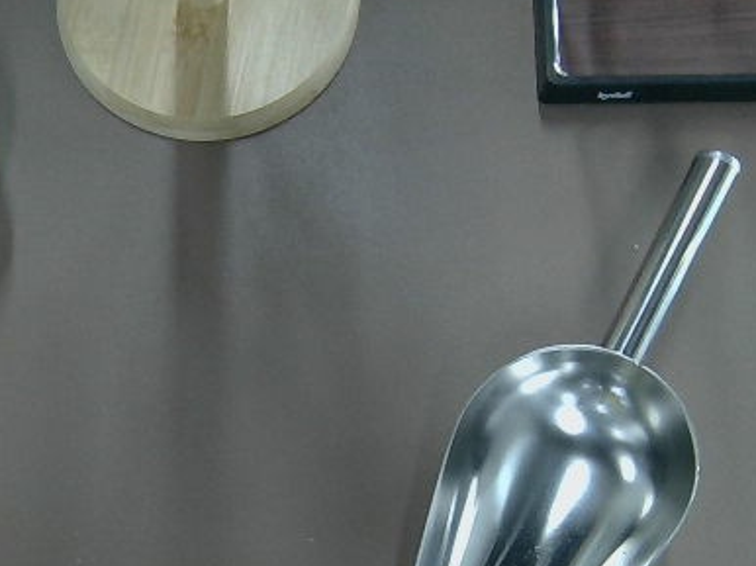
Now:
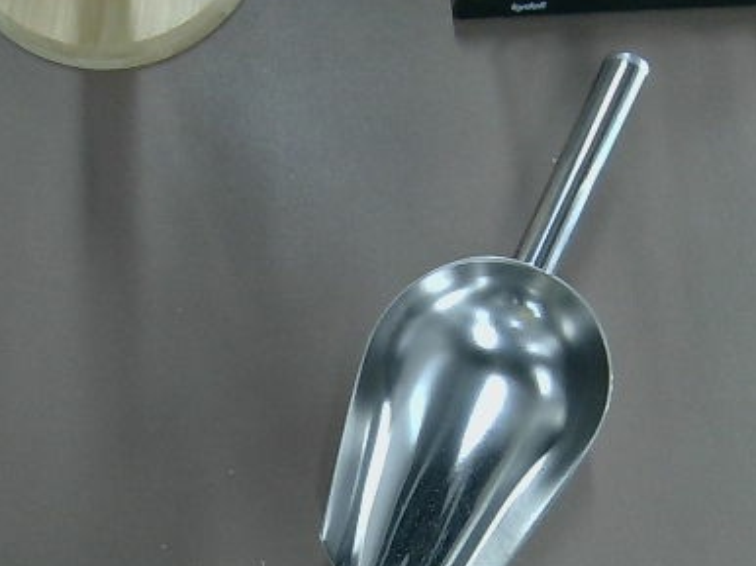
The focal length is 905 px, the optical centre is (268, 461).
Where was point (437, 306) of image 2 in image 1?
[524, 388]
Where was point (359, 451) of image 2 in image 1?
[444, 526]
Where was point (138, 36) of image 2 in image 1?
[232, 111]
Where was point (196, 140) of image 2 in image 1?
[286, 212]
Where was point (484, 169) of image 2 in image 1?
[567, 251]
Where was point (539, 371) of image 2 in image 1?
[623, 457]
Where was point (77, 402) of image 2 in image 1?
[162, 465]
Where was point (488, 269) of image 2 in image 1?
[576, 355]
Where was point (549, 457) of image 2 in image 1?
[631, 543]
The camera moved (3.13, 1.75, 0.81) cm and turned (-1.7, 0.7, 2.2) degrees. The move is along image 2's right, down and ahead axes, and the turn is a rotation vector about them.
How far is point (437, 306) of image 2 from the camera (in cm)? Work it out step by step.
Match in image 1: (524, 388)
Lens distortion: small
Corrected for the turn = (524, 388) rotated by (1.7, -0.7, -2.2) degrees = (509, 352)
Shift in x = 509 - 437 = 72 px
Pixels from centre = 509 - 268 = 241 px
Depth = (focal length * move right - pixels from centre * move ahead) / shift = (905 * 3.13 - 241 * 0.81) / 72 = (2832.65 - 195.21) / 72 = 2637.44 / 72 = 36.6 cm
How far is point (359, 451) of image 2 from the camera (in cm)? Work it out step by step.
Match in image 1: (444, 526)
Lens distortion: small
Corrected for the turn = (444, 526) rotated by (1.7, -0.7, -2.2) degrees = (434, 492)
Shift in x = 434 - 359 = 75 px
Pixels from centre = 434 - 268 = 166 px
Depth = (focal length * move right - pixels from centre * move ahead) / shift = (905 * 3.13 - 166 * 0.81) / 75 = (2832.65 - 134.46) / 75 = 2698.19 / 75 = 36.0 cm
